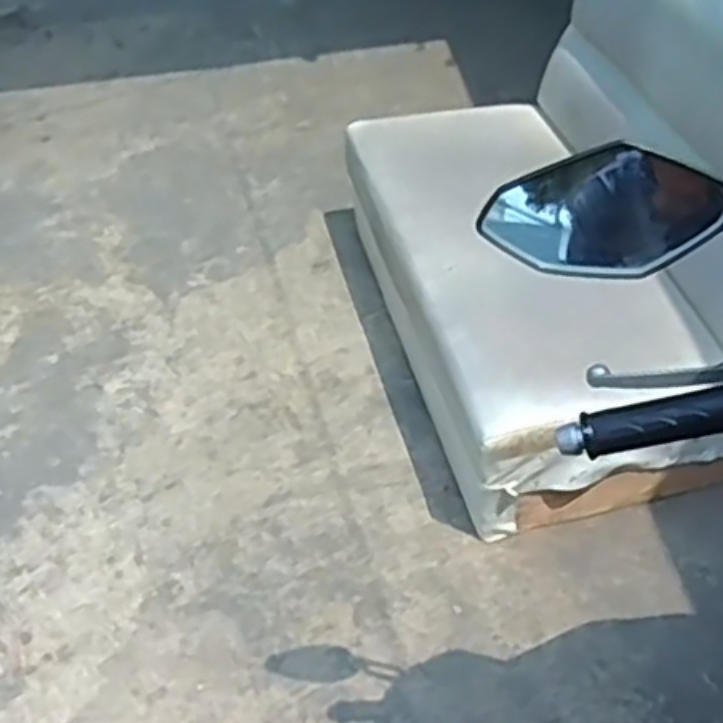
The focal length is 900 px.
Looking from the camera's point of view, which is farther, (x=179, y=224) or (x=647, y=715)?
(x=179, y=224)

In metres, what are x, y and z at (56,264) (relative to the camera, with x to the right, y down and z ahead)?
(-0.691, -0.219, 2.132)

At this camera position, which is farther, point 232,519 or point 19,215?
point 19,215

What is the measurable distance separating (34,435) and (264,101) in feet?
4.070

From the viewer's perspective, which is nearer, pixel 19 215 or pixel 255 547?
pixel 255 547

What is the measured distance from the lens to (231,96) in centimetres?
261.2

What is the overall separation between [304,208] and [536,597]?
45.51 inches

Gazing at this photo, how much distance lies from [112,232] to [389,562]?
3.786ft

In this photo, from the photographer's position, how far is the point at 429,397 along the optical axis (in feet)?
5.675

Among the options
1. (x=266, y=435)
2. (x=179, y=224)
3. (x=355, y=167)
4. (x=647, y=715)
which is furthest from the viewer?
(x=179, y=224)

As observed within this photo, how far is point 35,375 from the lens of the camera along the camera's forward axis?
1.881 m

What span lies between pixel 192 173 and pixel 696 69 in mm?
1347

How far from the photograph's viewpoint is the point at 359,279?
79.19 inches

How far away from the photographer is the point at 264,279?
205.0 cm

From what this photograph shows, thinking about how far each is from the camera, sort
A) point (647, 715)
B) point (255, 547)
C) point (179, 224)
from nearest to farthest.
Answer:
point (647, 715), point (255, 547), point (179, 224)

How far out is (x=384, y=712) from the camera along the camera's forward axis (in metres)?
1.320

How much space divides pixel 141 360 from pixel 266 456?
1.230 ft

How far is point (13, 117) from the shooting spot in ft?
8.483

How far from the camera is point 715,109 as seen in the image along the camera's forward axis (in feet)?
4.728

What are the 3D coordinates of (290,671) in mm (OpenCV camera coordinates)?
(-108, 476, 1376)

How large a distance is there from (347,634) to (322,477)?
0.328m

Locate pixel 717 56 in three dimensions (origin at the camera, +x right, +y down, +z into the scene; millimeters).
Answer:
(565, -483, 1399)

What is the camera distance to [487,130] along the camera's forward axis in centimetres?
185.1
